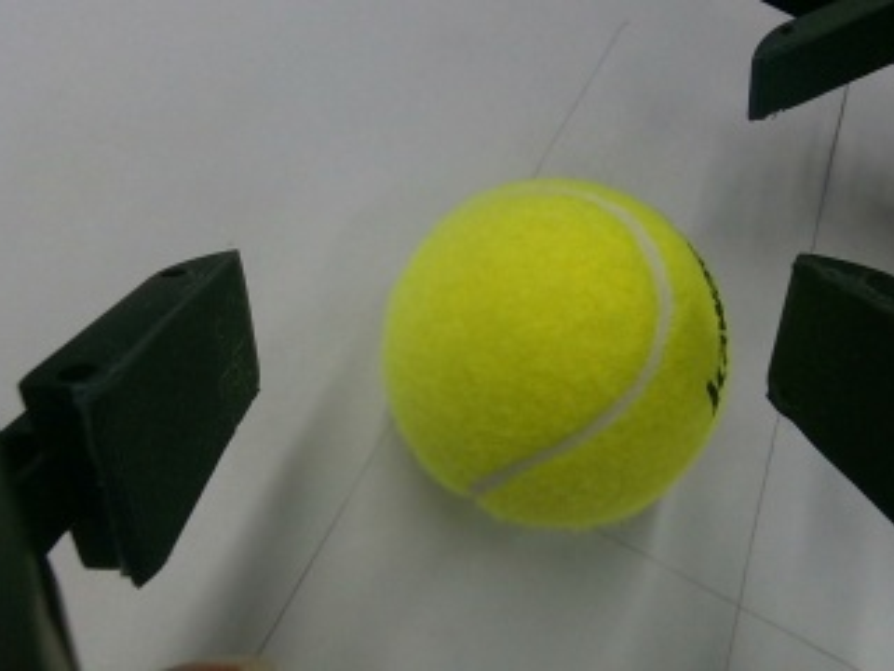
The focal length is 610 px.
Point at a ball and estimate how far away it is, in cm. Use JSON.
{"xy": [554, 348], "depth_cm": 9.0}
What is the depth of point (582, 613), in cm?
13.2
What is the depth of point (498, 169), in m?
0.187
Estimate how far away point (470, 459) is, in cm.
10.0
